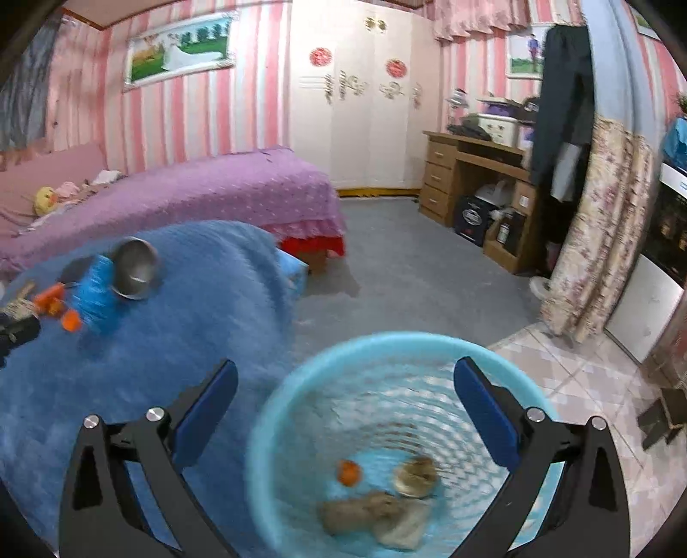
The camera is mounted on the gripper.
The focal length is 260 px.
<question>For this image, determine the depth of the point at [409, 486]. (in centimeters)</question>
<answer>About 28.1 cm.</answer>
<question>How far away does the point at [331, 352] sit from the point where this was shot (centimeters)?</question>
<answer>It's 22.8 cm away.</answer>
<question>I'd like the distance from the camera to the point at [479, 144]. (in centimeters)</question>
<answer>Somewhere near 144.6 cm.</answer>
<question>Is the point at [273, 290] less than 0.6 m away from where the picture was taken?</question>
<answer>yes</answer>
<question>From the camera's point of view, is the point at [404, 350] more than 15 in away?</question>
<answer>no</answer>
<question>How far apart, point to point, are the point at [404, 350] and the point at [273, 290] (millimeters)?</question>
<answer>254 mm or so.</answer>
